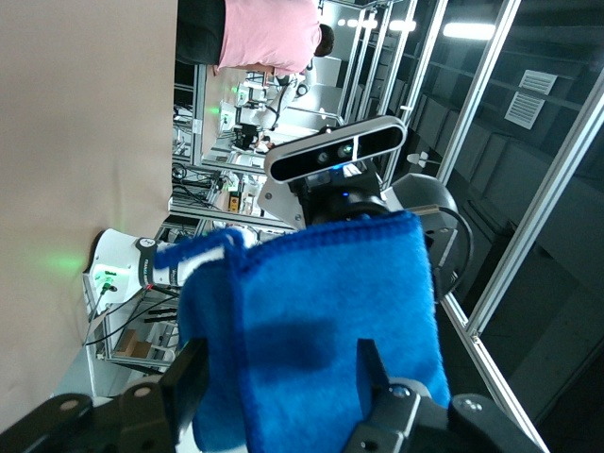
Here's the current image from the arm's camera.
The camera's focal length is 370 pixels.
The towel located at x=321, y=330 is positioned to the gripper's right.
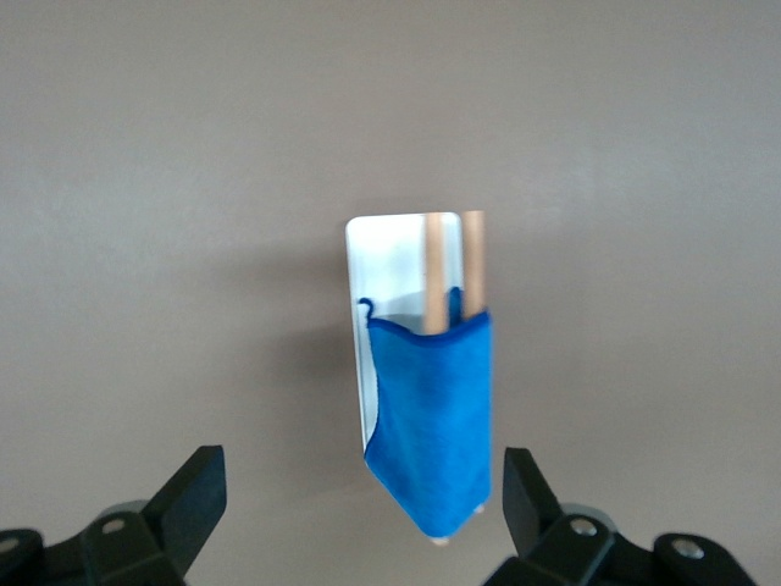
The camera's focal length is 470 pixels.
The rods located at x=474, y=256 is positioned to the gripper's right.
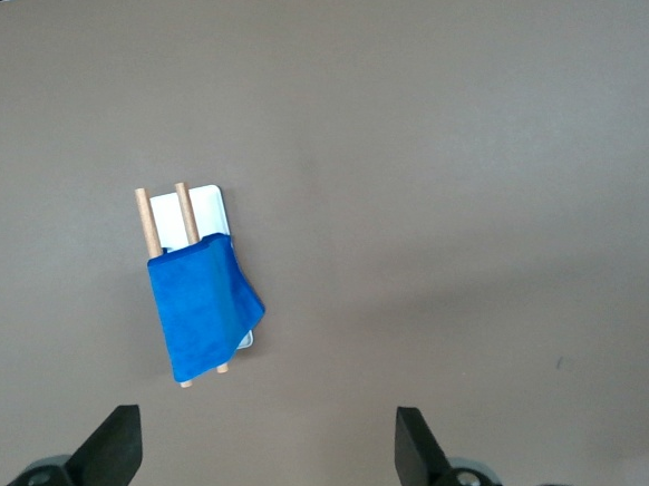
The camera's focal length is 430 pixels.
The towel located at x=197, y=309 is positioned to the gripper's left.
